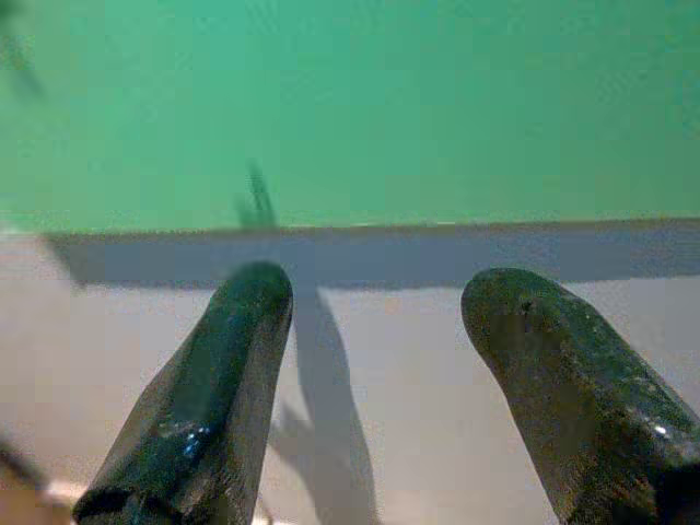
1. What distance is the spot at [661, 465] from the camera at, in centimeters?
Approximately 5.4cm
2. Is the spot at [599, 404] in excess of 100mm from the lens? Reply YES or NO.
NO
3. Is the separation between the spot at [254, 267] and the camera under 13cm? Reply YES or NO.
YES
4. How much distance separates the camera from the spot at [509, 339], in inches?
Approximately 3.3in
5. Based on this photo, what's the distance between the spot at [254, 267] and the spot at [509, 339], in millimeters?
Approximately 55mm
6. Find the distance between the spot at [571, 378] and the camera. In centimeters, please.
Approximately 6.5cm
